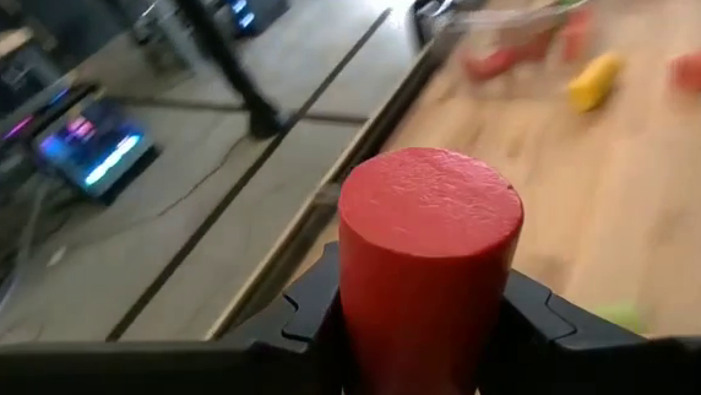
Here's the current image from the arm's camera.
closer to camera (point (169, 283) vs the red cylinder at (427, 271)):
red cylinder at (427, 271)
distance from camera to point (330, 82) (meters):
2.35
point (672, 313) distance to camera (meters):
0.25
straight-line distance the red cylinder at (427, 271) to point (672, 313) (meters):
0.29
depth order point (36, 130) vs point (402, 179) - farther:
point (36, 130)
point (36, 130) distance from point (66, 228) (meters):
0.59
